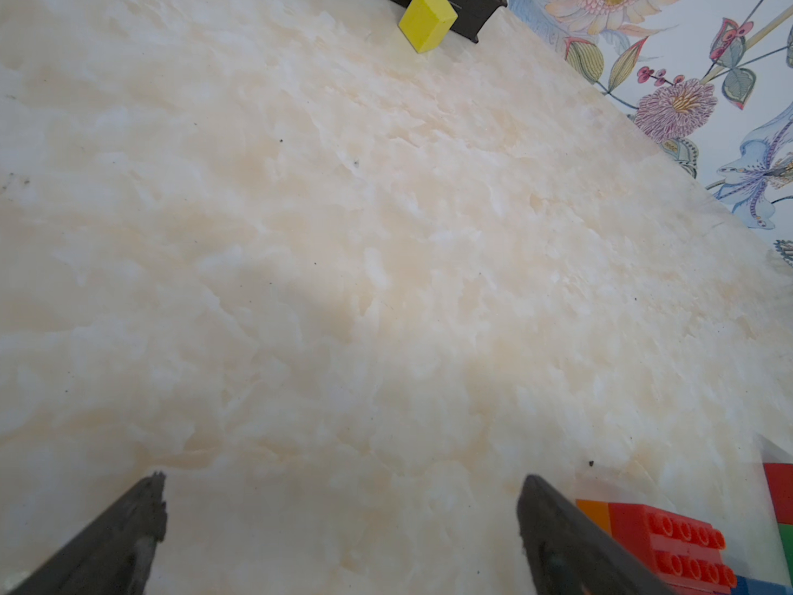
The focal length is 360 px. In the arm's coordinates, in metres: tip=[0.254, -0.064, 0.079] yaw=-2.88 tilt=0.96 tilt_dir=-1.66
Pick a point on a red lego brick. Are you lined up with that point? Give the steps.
Red lego brick: at (674, 542)
Spot straight below the gripper: (269, 484)
Error right in the image ≈ 0.211 m
Error up in the image ≈ -0.029 m
Image right, in the arm's axes = (cos(yaw), sin(yaw)) = (cos(-2.88), sin(-2.88)) = (-0.966, -0.259)
Image up, in the arm's axes = (-sin(yaw), cos(yaw)) = (0.259, -0.966)
Move = error right × image right + error up × image up = 0.211 × (-0.966, -0.259) + (-0.029) × (0.259, -0.966) = (-0.211, -0.027) m
New position = tip + move = (0.254, -0.064) + (-0.211, -0.027) = (0.043, -0.091) m
Length of the move = √((-0.211)² + (-0.027)²) = 0.213 m
Lined up (within 0.02 m)? 0.213 ≥ 0.02, so no
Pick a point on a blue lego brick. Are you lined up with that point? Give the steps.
Blue lego brick: at (761, 594)
Spot straight below the gripper: (269, 484)
Error right in the image ≈ 0.320 m
Error up in the image ≈ -0.066 m
Image right, in the arm's axes = (cos(yaw), sin(yaw)) = (cos(-2.88), sin(-2.88)) = (-0.966, -0.259)
Image up, in the arm's axes = (-sin(yaw), cos(yaw)) = (0.259, -0.966)
Move = error right × image right + error up × image up = 0.320 × (-0.966, -0.259) + (-0.066) × (0.259, -0.966) = (-0.326, -0.019) m
New position = tip + move = (0.254, -0.064) + (-0.326, -0.019) = (-0.072, -0.083) m
Length of the move = √((-0.326)² + (-0.019)²) = 0.327 m
Lined up (within 0.02 m)? 0.327 ≥ 0.02, so no
